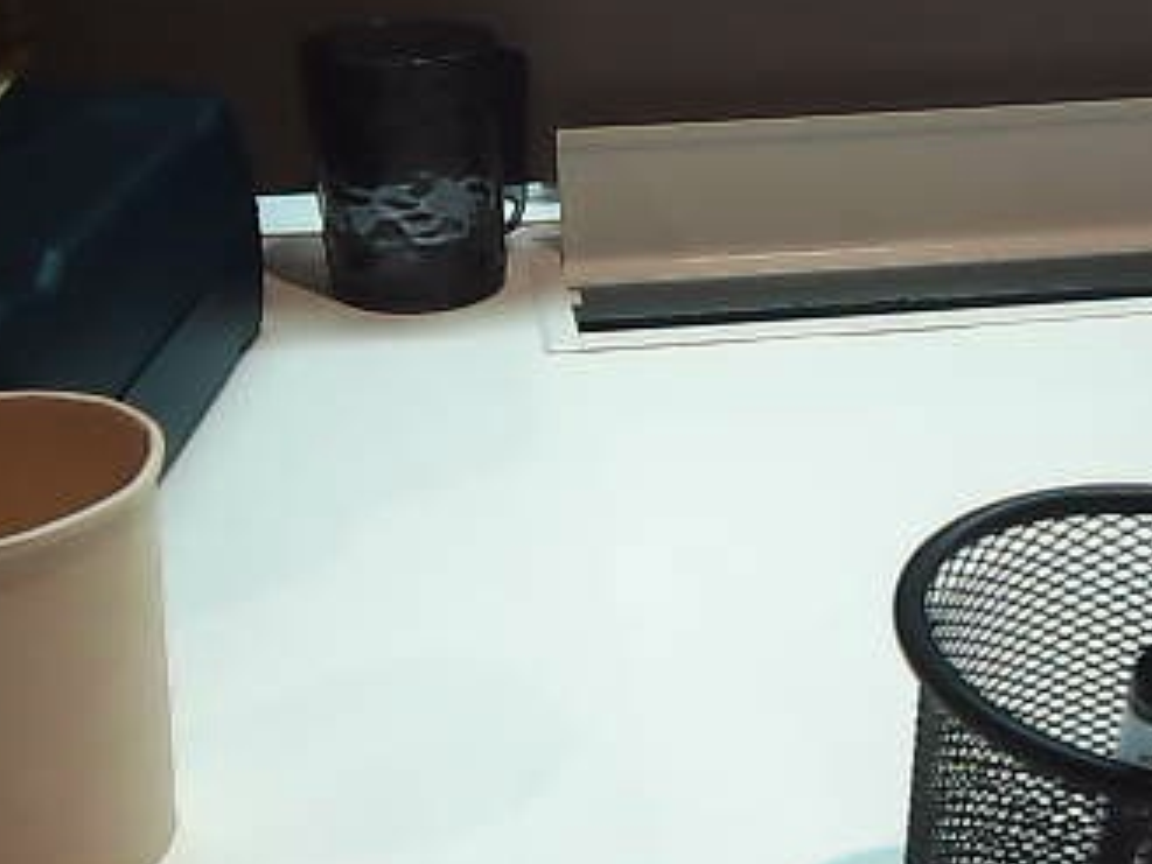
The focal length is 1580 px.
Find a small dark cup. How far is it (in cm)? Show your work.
Location: (411, 99)
Endpoints: (414, 22), (414, 309)
Size in the image = 309 − 22 = 287 px
True size ≈ 11.3 cm
Depth = focal length × true size ÷ size in the image = 1580 × 11.3 ÷ 287 = 62.2 cm
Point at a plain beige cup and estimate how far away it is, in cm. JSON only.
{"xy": [43, 659], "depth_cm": 30.1}
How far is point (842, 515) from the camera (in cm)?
48.5
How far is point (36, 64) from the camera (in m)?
0.655
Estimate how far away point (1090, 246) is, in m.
0.698
